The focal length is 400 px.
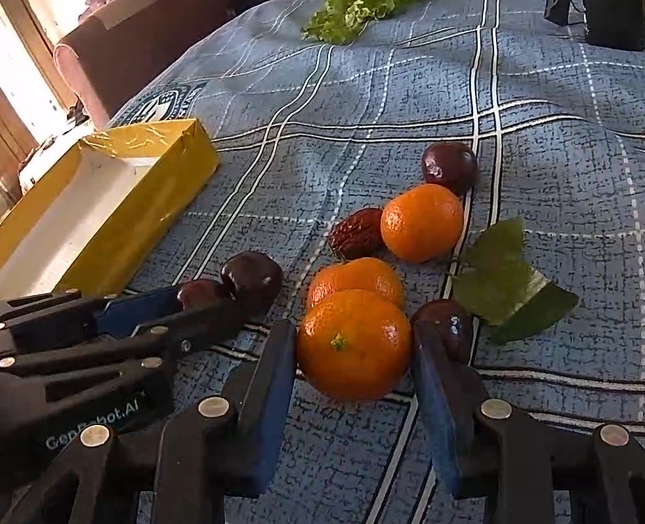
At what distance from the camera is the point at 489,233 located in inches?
6.42

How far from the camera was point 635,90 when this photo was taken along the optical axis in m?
0.18

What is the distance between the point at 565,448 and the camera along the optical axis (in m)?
0.07

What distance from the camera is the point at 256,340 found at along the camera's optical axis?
184mm

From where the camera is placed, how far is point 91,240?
21.6 cm

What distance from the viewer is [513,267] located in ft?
0.47

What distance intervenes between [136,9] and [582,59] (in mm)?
1521

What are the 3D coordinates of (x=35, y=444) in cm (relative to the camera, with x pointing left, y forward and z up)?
(7.7, 7.9, -5.0)

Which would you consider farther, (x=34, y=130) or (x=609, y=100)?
(x=34, y=130)

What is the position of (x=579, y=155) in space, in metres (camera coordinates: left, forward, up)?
(-0.129, 0.167, 0.052)

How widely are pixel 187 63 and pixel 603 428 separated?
62.5cm

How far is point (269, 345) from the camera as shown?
0.363 feet

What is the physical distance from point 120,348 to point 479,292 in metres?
0.14

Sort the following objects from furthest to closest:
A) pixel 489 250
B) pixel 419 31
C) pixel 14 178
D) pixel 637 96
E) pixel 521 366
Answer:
pixel 14 178 > pixel 419 31 > pixel 637 96 > pixel 489 250 > pixel 521 366

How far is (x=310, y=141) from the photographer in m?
0.26

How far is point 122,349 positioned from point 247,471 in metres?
0.08

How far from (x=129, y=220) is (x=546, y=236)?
23.7 cm

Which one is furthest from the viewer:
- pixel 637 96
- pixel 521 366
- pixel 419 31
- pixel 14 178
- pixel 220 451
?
pixel 14 178

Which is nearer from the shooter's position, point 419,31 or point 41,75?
point 419,31

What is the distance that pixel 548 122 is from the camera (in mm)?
185

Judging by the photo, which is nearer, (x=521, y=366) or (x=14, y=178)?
(x=521, y=366)

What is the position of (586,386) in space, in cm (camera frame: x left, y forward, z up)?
(-9.2, 11.6, -4.7)
